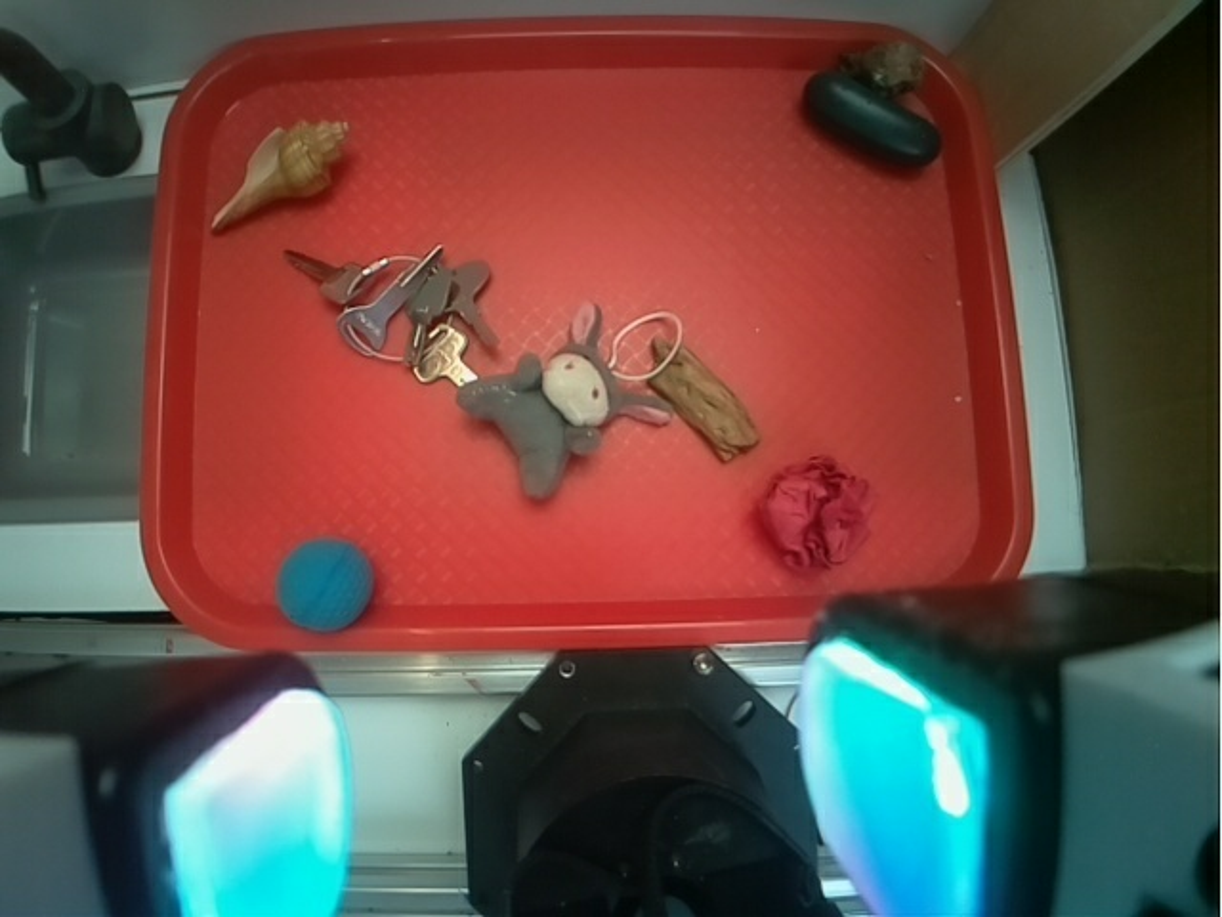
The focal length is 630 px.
If this picture were projected onto a screen, which side would the blue ball be on for the audience in front: left or right?
1) right
2) left
2

If this photo were flipped left to right, which half would the blue ball appear in, right or left?
1) right
2) left
1

